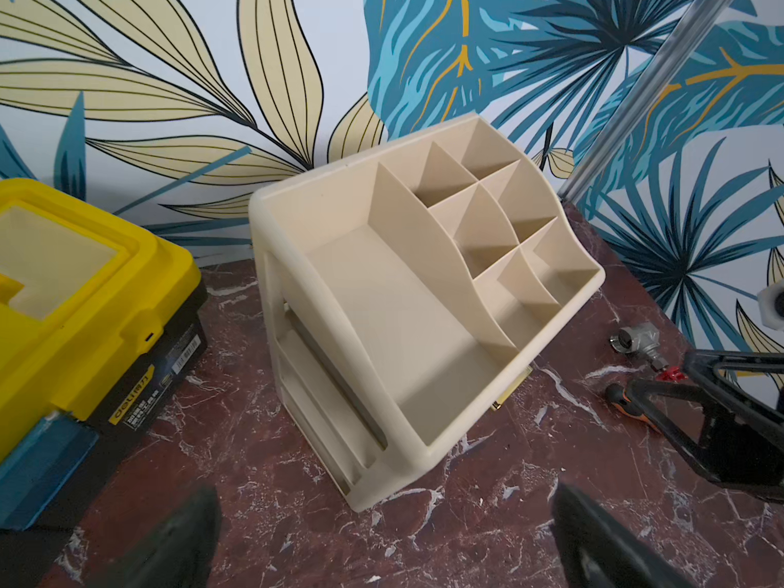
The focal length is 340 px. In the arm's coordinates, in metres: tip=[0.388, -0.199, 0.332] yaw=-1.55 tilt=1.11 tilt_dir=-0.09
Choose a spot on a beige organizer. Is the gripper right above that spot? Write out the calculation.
Beige organizer: pixel (424, 267)
Where the gripper would land: (312, 550)
Error right in the picture ≈ 0.044 m
Error up in the picture ≈ 0.147 m
Picture right, in the arm's axes = (cos(yaw), sin(yaw)) = (cos(-1.55), sin(-1.55)) = (0.021, -1.000)
Picture up, in the arm's axes = (-sin(yaw), cos(yaw)) = (1.000, 0.021)
Move = error right × picture right + error up × picture up = 0.044 × (0.021, -1.000) + 0.147 × (1.000, 0.021) = (0.148, -0.041) m
New position = tip + move = (0.388, -0.199) + (0.148, -0.041) = (0.536, -0.240) m
Length of the move = √(0.148² + (-0.041)²) = 0.154 m
Lined up (within 0.02 m)? 0.154 ≥ 0.02, so no
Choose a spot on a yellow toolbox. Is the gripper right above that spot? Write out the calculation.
Yellow toolbox: pixel (49, 335)
Where the gripper would land: (312, 550)
Error right in the picture ≈ -0.197 m
Error up in the picture ≈ 0.103 m
Picture right, in the arm's axes = (cos(yaw), sin(yaw)) = (cos(-1.55), sin(-1.55)) = (0.021, -1.000)
Picture up, in the arm's axes = (-sin(yaw), cos(yaw)) = (1.000, 0.021)
Move = error right × picture right + error up × picture up = -0.197 × (0.021, -1.000) + 0.103 × (1.000, 0.021) = (0.099, 0.199) m
New position = tip + move = (0.388, -0.199) + (0.099, 0.199) = (0.487, 0.000) m
Length of the move = √(0.099² + 0.199²) = 0.222 m
Lined up (within 0.02 m)? 0.222 ≥ 0.02, so no
